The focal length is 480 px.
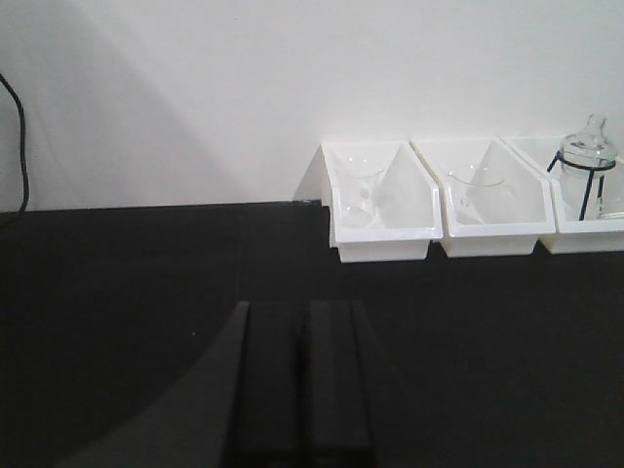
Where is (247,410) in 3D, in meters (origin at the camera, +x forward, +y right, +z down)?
(0.081, -0.009, 0.033)

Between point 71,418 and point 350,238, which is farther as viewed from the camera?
point 350,238

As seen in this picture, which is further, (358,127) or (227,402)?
(358,127)

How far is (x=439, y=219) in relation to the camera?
681mm

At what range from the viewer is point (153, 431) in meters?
0.070

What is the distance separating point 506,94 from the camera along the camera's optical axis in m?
0.821

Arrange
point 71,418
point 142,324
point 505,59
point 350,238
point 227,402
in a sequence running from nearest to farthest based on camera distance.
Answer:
point 227,402 < point 71,418 < point 142,324 < point 350,238 < point 505,59

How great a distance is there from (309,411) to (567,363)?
574mm

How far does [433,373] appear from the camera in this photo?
537 mm

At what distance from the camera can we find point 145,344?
22.87 inches

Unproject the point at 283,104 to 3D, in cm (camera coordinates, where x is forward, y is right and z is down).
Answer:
(80.4, -3.0, -18.1)

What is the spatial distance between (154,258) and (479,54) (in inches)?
23.93

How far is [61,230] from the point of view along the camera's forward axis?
2.659ft

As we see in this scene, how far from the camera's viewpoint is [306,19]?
0.740m

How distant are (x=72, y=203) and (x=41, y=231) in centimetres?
7.8

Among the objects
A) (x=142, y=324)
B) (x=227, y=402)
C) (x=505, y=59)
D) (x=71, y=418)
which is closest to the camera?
(x=227, y=402)

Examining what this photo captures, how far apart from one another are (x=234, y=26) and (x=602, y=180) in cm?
59.0

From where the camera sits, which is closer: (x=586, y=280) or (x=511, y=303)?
(x=511, y=303)

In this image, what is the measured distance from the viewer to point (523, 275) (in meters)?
0.689

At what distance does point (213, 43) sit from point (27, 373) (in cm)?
51.7

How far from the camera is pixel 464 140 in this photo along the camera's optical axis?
0.855 meters

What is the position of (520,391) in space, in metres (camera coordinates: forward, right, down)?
(0.516, 0.231, 0.189)

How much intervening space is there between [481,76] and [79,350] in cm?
71.9
